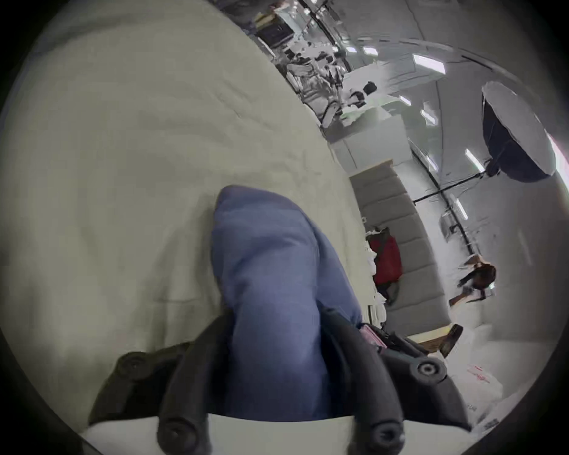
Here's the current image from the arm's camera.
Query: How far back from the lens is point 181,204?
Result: Depth: 0.093m.
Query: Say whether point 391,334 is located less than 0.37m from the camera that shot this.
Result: yes
